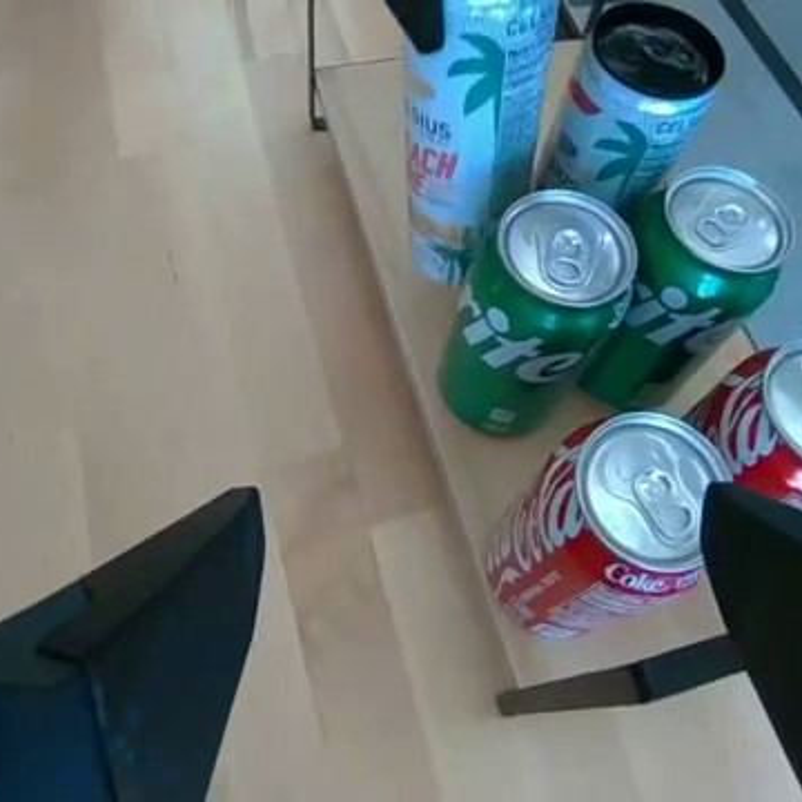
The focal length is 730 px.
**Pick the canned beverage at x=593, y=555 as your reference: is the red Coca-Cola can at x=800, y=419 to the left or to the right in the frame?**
Right.

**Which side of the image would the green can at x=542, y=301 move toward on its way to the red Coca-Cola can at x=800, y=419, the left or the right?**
Right.

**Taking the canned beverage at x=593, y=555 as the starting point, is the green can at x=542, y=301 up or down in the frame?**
Up.

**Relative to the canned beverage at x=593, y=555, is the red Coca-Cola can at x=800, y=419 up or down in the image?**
Up.

